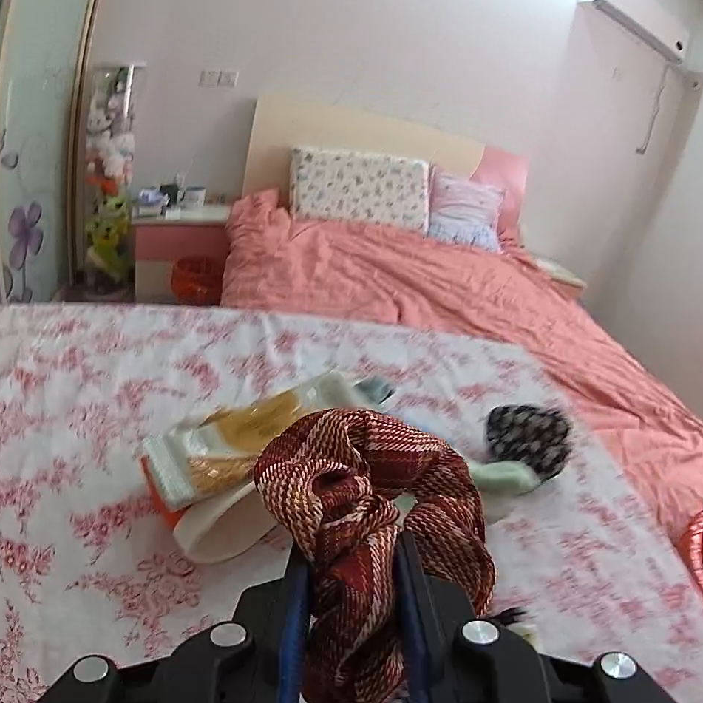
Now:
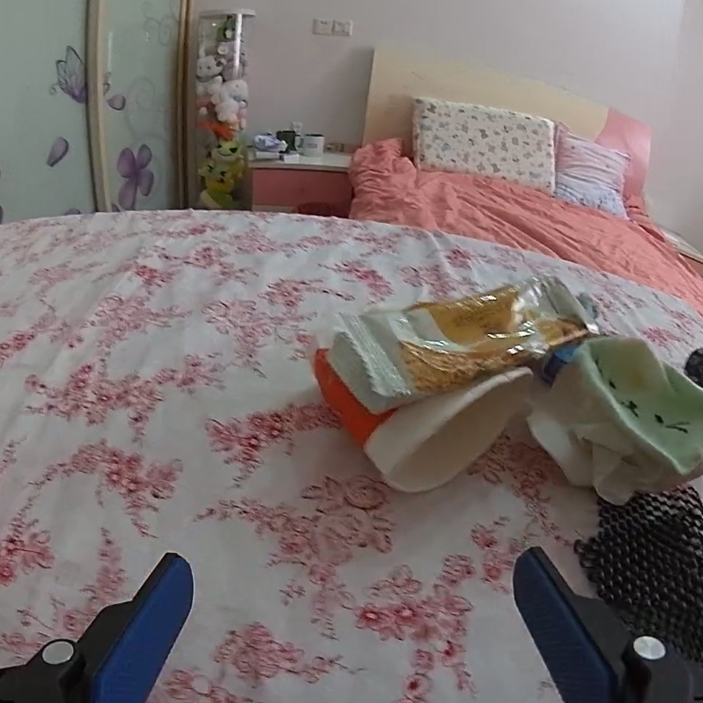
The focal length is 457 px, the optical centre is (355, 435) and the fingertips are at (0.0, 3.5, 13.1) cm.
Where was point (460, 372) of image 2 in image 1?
[232, 477]
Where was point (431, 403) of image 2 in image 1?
[212, 501]
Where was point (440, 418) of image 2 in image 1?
[217, 513]
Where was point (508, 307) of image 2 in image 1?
[286, 410]
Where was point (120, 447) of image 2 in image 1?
[12, 537]
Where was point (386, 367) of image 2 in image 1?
[176, 478]
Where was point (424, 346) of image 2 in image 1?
[207, 457]
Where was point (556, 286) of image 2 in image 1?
[334, 383]
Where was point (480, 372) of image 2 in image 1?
[246, 476]
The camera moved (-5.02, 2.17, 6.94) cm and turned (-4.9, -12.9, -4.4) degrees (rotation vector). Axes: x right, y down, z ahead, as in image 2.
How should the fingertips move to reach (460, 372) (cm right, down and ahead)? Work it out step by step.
Match in image 1: (232, 477)
Lens distortion: small
Without the rotation = (232, 477) rotated by (4.9, 12.9, 4.4) degrees = (337, 432)
Parallax in x = 337 − 460 = -123 px
Pixels from centre = 337 − 355 = -18 px
Depth = (focal length × move right − pixels from centre × move ahead) ÷ parallax = (457 × (-5.02) − (-18) × 6.94) ÷ (-123) = (-2294.14 − (-124.92)) ÷ (-123) = -2169.22 ÷ (-123) = 17.6 cm
Right of the camera = (x − centre x) × depth ÷ focal length = (460 − 355) × 17.6 ÷ 457 = 4.0 cm
Down from the camera = (y − centre y) × depth ÷ focal length = (372 − 435) × 17.6 ÷ 457 = -2.4 cm
Offset = (right, down, depth) − fingertips = (4.0, -2.4, 17.6) − (0.0, 3.5, 13.1) = (4.0, -5.9, 4.5) cm
Would the fingertips close on that exact spot? no
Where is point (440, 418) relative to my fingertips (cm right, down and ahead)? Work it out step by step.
Match in image 1: (217, 513)
Lens distortion: too large to triangulate
Estimated depth ≈ 16.2 cm
Right of the camera = (x − centre x) × depth ÷ focal length = (440 − 355) × 16.2 ÷ 457 = 3.0 cm
Down from the camera = (y − centre y) × depth ÷ focal length = (418 − 435) × 16.2 ÷ 457 = -0.6 cm
Offset = (right, down, depth) − fingertips = (3.0, -0.6, 16.2) − (0.0, 3.5, 13.1) = (3.0, -4.1, 3.1) cm
Would the fingertips close on that exact spot? no
